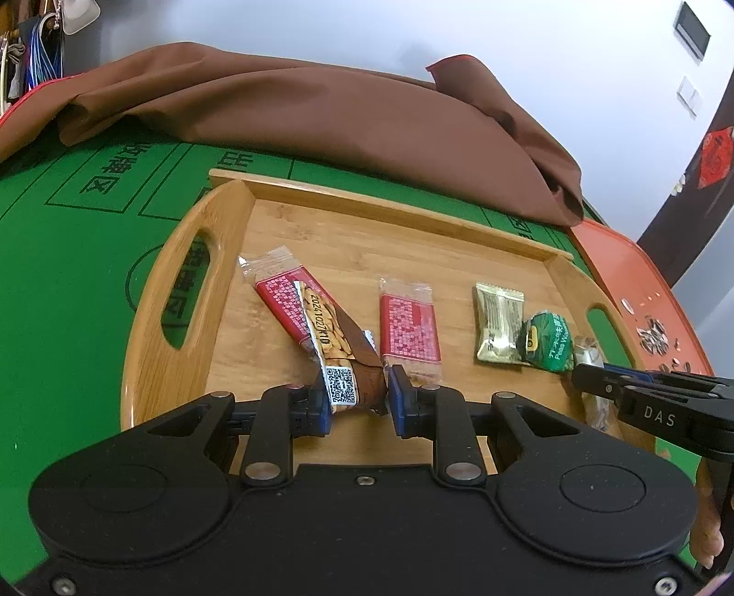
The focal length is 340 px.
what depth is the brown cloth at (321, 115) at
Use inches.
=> 13 in
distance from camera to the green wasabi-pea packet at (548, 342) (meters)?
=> 0.22 m
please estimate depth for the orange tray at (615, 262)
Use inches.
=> 18 in
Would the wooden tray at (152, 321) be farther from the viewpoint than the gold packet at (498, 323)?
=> no
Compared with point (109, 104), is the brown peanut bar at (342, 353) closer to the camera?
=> yes
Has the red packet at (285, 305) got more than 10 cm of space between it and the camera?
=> yes
